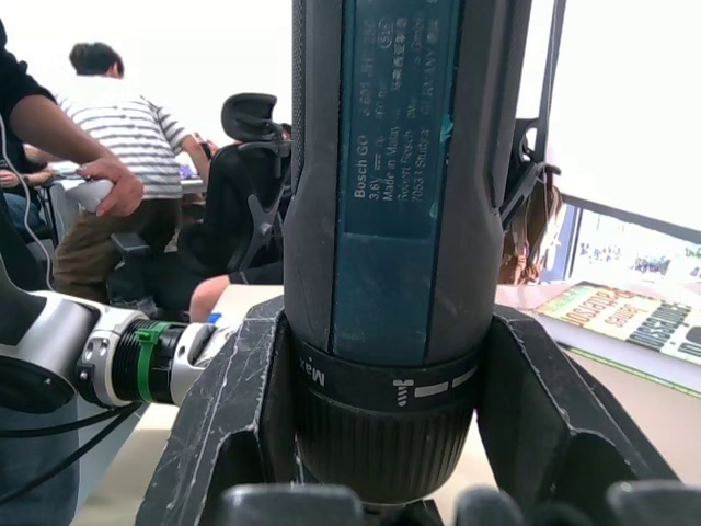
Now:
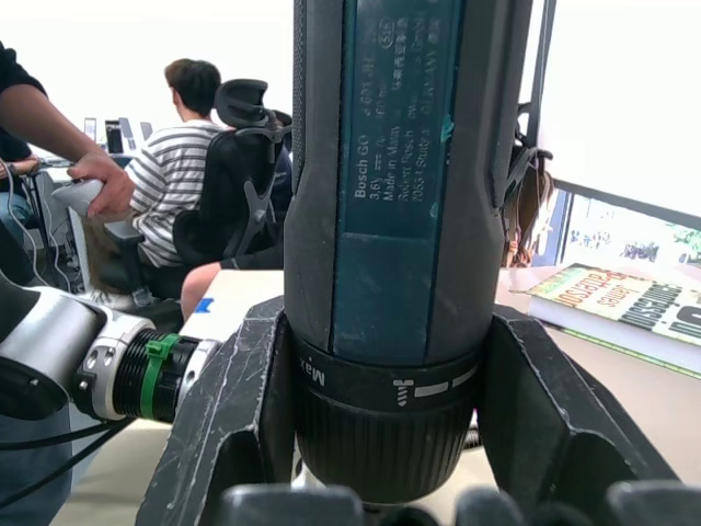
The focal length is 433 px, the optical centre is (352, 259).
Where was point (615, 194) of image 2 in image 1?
[623, 210]
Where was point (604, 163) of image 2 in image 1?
[612, 179]
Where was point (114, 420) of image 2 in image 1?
moved
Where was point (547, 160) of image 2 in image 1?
[555, 175]
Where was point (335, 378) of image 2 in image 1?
on the gripper
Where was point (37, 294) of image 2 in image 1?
moved
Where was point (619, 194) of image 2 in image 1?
[628, 210]
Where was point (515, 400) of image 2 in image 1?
on the gripper
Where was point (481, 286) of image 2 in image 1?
on the gripper
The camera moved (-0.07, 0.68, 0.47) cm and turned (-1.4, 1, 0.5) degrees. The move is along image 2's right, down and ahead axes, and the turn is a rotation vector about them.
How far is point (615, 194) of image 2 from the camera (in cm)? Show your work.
Match in image 1: (623, 210)
Lens distortion: small
With the camera's turn undone = (623, 210) rotated by (1.4, -1, -0.5) degrees = (613, 198)
Shift in y = 198 − 194 = 4 px, too small to triangulate
Depth ≈ 111.3 cm
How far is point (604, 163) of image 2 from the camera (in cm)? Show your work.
Match in image 1: (612, 179)
Lens distortion: small
With the camera's turn undone = (612, 179) rotated by (1.4, -1, -0.5) degrees = (602, 167)
Shift in y = 167 − 163 = 4 px, too small to triangulate
Depth ≈ 114.6 cm
